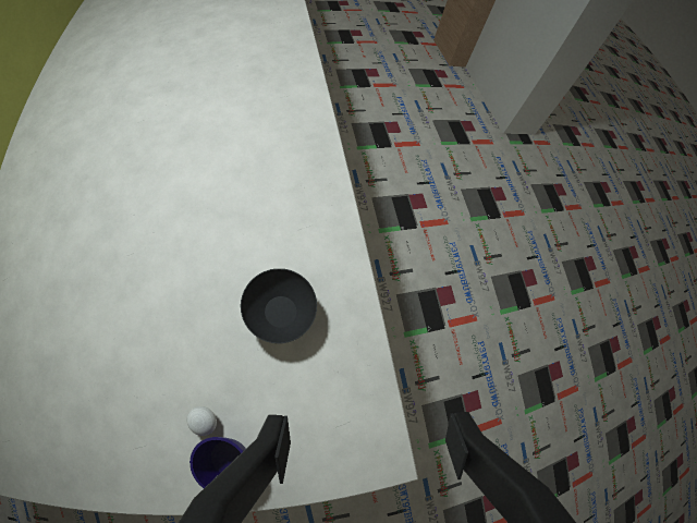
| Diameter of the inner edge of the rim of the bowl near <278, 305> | 10 centimetres |
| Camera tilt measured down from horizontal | 68° |
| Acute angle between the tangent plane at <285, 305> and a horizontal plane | 0° |
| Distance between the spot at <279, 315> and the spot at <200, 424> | 20 centimetres |
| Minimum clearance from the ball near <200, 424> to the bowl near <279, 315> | 13 centimetres |
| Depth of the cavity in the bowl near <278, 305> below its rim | 4 centimetres |
